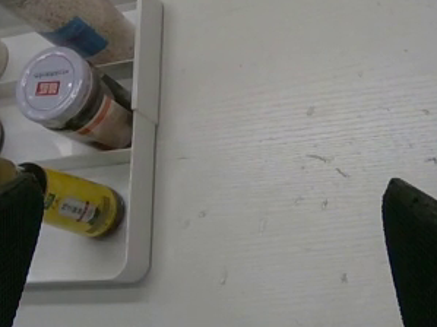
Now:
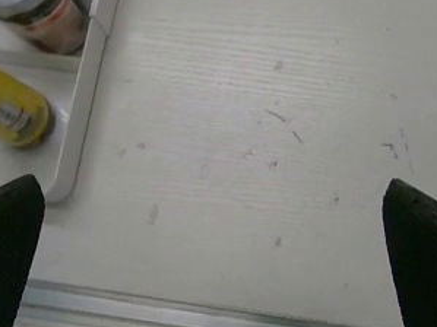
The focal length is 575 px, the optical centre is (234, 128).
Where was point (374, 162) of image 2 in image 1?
[422, 179]
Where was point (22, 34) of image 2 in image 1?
[79, 139]
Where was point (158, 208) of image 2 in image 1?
[227, 268]
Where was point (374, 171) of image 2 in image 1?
[424, 188]
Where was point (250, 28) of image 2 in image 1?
[278, 84]
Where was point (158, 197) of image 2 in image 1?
[225, 258]
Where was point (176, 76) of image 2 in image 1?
[221, 144]
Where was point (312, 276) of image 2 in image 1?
[384, 306]
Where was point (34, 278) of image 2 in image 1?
out of view
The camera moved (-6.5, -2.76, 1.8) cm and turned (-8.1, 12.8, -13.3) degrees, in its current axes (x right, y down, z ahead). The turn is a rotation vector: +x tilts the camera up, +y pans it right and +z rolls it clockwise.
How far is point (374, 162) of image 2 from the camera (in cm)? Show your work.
Match in image 1: (422, 179)
Lens distortion: small
Without the rotation = (422, 179) rotated by (8.1, -12.8, 13.3) degrees = (281, 123)
Disparity in x = 281 - 374 = -93 px
Pixels from centre = 281 - 234 = 47 px
Depth = (focal length * move right - pixels from centre * move ahead) / disparity = (575 * (-6.5) - 47 * 1.8) / (-93) = (-3737.5 - 84.6) / (-93) = -3822.1 / (-93) = 41.1 cm
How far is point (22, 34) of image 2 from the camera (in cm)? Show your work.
Match in image 1: (79, 139)
Lens distortion: small
Without the rotation = (79, 139) rotated by (8.1, -12.8, 13.3) degrees = (-60, -1)
Disparity in x = -60 - 22 = -82 px
Pixels from centre = -60 - 234 = -294 px
Depth = (focal length * move right - pixels from centre * move ahead) / disparity = (575 * (-6.5) - (-294) * 1.8) / (-82) = (-3737.5 - (-529.2)) / (-82) = -3208.3 / (-82) = 39.1 cm
